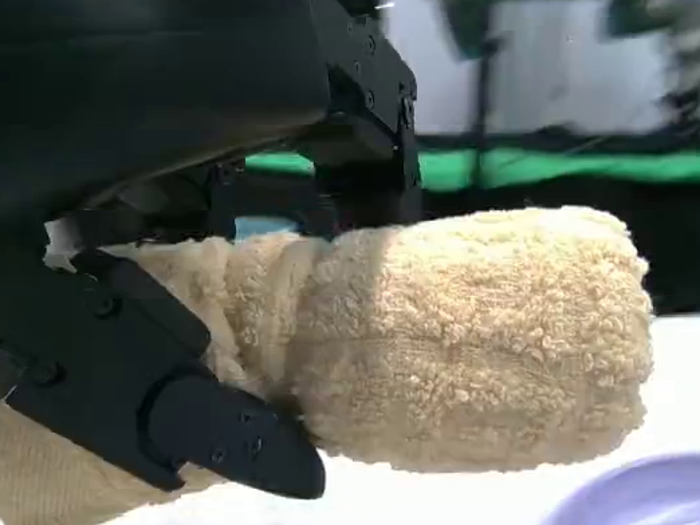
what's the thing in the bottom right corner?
Part of a round, light purple dish
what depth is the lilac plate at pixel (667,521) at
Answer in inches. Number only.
8.0
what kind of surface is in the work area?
It's a plain, bright white surface.
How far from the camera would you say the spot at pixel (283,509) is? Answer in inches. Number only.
8.9
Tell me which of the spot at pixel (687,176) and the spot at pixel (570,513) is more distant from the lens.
spot at pixel (687,176)
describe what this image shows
A black gripper is around a rolled or bunched beige terry towel over a white surface, with part of a light purple dish at the lower right and a blurry background with a green strip.
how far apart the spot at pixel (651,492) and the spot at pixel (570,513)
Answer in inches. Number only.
1.7
